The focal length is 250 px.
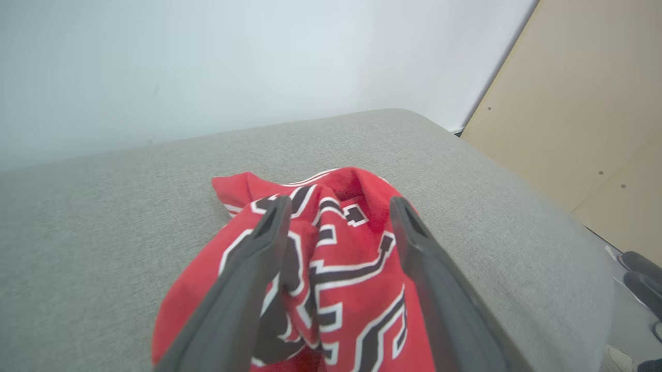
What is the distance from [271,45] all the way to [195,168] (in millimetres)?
327

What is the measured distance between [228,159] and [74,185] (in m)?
0.14

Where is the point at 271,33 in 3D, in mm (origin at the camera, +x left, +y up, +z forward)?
(114, 304, 461)

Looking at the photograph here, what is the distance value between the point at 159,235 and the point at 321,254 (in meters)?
0.17

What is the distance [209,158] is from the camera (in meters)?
0.30

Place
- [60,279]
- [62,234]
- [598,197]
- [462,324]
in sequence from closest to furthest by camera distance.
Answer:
1. [462,324]
2. [60,279]
3. [62,234]
4. [598,197]

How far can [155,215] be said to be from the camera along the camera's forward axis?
21.5cm

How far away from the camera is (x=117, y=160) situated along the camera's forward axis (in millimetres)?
259

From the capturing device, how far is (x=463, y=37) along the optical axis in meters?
0.82

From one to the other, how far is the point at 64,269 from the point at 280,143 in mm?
259

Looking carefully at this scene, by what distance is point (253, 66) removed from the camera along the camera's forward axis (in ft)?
1.57

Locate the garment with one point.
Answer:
(341, 268)

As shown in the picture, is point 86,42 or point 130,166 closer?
point 130,166

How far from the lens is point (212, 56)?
42.6cm

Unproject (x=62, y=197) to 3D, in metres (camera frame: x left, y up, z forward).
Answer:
(0.234, -0.001, 0.205)

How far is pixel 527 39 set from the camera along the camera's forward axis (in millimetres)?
850

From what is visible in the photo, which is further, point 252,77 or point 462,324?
point 252,77

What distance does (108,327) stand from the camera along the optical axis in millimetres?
147
